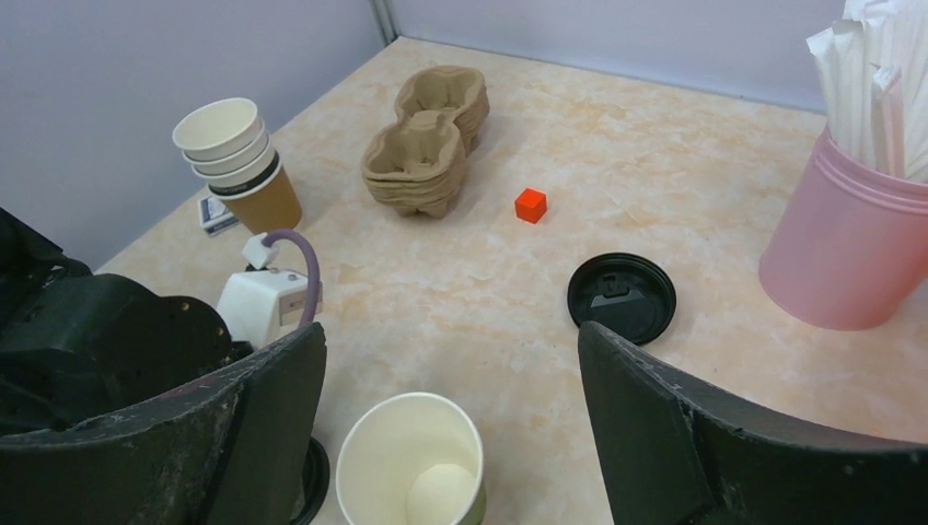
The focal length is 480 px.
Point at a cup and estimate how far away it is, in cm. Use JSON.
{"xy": [845, 256], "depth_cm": 34.0}
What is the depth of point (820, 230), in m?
0.346
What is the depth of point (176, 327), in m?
0.206
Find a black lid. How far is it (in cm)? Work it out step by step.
Location: (619, 289)
Edge pixels: (570, 279), (674, 311)
Span in pixels = sqrt((674 - 570)**2 + (311 - 279)**2) = 109 px
Physical span ~ 9.2 cm
Depth = focal length * physical span / span in pixels = 480 * 9.2 / 109 = 40.5 cm
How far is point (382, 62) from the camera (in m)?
0.833
